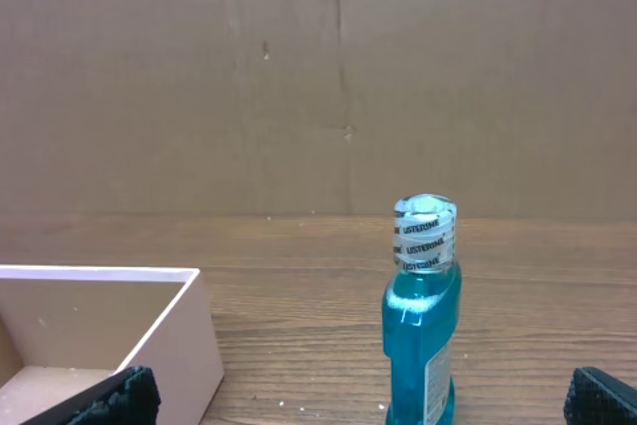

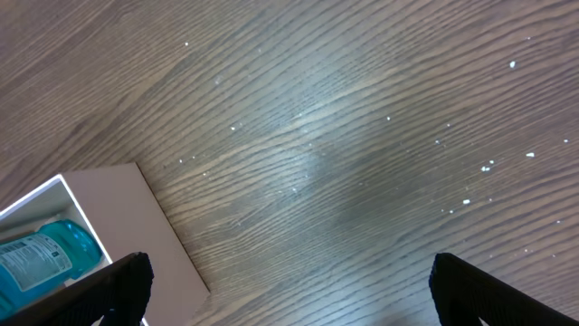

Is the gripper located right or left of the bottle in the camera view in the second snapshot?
right
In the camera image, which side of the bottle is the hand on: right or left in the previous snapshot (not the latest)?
left
